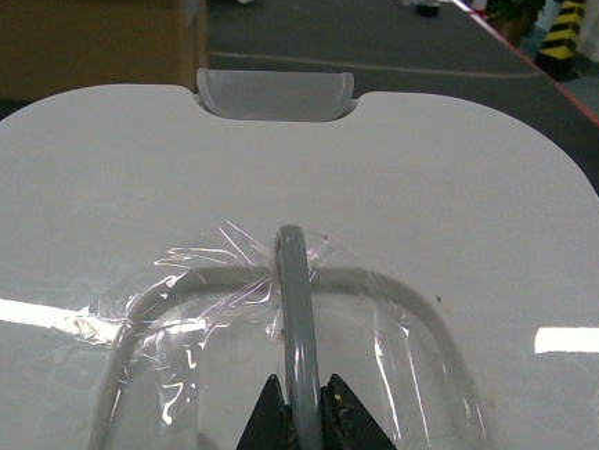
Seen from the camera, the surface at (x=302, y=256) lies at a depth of 4 in.
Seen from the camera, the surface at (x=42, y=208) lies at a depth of 7 in.
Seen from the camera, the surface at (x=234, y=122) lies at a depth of 8 in.
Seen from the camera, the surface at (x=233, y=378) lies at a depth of 5 in.
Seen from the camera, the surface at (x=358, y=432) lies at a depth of 3 in.
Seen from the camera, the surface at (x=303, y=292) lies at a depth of 4 in.
